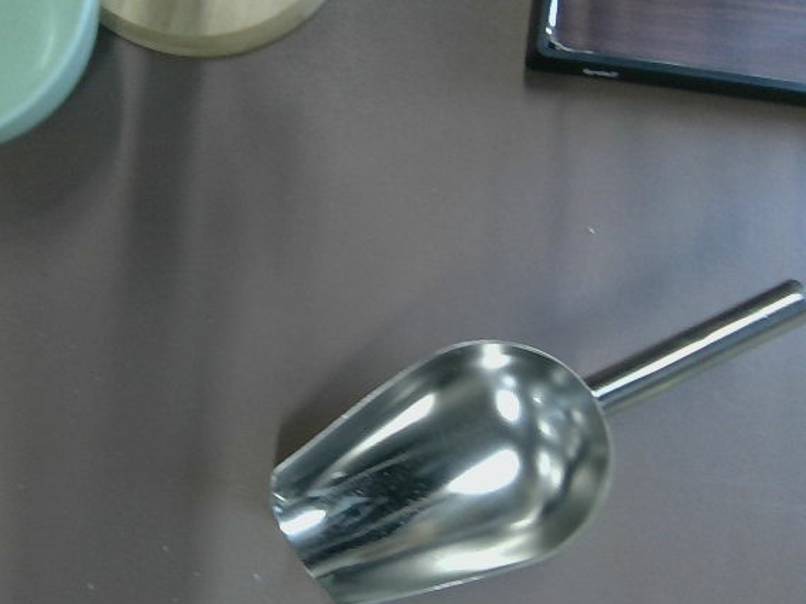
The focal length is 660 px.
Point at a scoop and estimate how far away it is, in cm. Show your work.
Pixel: (451, 475)
Edge pixels: (518, 345), (584, 523)
Span in pixels = sqrt((584 - 518)^2 + (523 - 345)^2) = 190 px
True span ≈ 8.0 cm
Distance from the camera = focal length * true span / span in pixels = 660 * 8.0 / 190 = 27.8 cm
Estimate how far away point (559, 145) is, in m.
0.313
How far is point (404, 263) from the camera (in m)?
0.309
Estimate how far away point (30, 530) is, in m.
0.300
